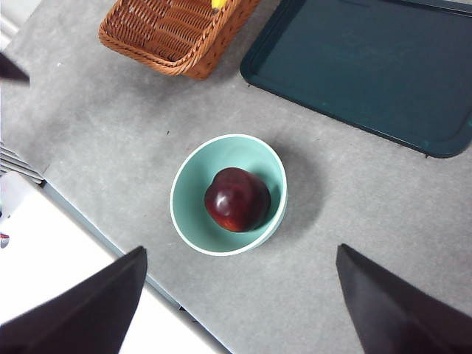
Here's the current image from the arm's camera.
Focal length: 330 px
the round dark maroon plum @ column 236, row 200 measured width: 6.2 cm
the round dark maroon plum @ column 236, row 200 / the teal ceramic bowl @ column 193, row 222 distance: 6.1 cm
